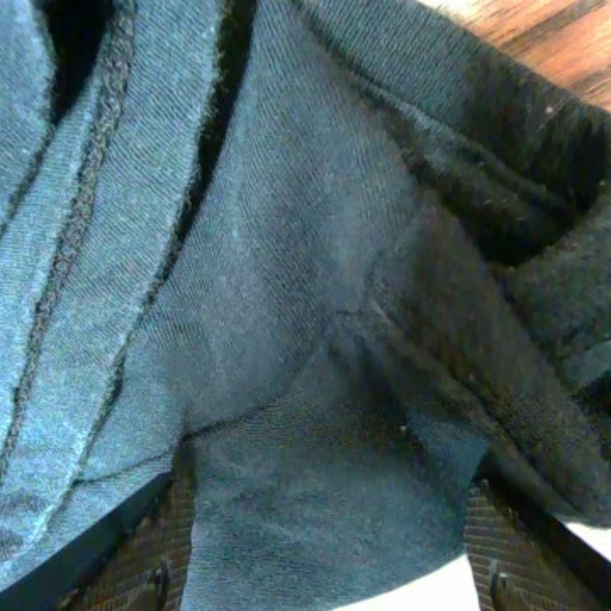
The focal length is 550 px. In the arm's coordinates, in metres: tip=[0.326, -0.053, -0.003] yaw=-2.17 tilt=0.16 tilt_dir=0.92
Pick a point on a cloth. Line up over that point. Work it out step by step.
Cloth: at (277, 262)
Where the gripper would land: (326, 504)
Error right in the image ~ -0.008 m
Error up in the image ~ 0.043 m
Image right, in the arm's axes = (cos(yaw), sin(yaw)) = (cos(-2.17), sin(-2.17)) = (-0.564, -0.826)
Image up, in the arm's axes = (-sin(yaw), cos(yaw)) = (0.826, -0.564)
Move = error right * image right + error up * image up = -0.008 * (-0.564, -0.826) + 0.043 * (0.826, -0.564) = (0.040, -0.018) m
Goal = tip + move = (0.326, -0.053) + (0.040, -0.018) = (0.366, -0.071) m
Distance to move = sqrt(0.040**2 + (-0.018)**2) = 0.044 m
Lined up already (within 0.02 m)? 0.044 >= 0.02, so no
